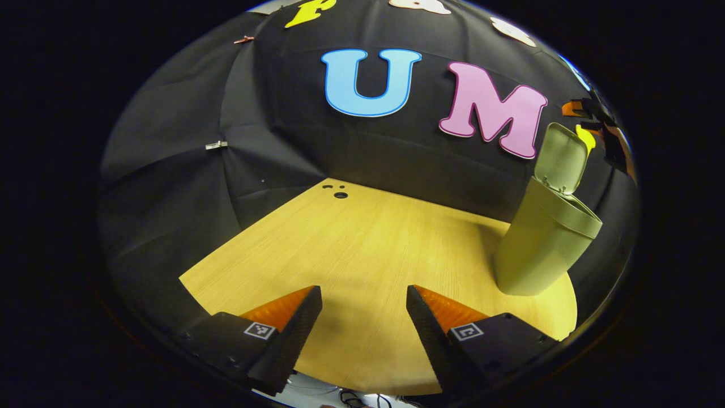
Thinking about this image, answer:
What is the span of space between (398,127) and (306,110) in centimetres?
35.0

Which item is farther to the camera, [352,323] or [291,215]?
[291,215]

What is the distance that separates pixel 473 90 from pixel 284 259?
0.75 m

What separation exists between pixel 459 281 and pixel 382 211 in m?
0.36

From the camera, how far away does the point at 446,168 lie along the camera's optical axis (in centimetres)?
56.6

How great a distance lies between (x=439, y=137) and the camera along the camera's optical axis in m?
0.51

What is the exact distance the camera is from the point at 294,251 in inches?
15.87

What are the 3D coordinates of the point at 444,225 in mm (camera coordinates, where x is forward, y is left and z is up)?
(581, -279, -64)

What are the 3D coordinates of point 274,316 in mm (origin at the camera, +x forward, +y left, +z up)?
(91, 60, -82)

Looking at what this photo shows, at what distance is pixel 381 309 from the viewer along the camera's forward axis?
29.6 centimetres

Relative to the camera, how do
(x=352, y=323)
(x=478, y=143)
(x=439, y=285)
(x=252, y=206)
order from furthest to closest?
1. (x=252, y=206)
2. (x=478, y=143)
3. (x=439, y=285)
4. (x=352, y=323)

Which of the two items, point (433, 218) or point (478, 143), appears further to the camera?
point (433, 218)

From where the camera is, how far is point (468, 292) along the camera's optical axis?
335 mm

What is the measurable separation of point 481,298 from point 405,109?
63.9 centimetres

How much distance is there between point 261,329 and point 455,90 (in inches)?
26.74

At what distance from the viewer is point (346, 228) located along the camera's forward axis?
51.5 centimetres

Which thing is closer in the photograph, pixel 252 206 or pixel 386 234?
pixel 386 234

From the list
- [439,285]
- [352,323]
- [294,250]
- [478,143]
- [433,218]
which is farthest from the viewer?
[433,218]

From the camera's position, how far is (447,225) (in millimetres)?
587

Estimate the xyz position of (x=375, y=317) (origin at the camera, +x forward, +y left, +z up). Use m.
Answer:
(0.278, -0.022, -0.224)

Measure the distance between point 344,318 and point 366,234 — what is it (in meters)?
0.27

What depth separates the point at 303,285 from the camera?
1.050 feet

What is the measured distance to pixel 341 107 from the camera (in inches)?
20.66
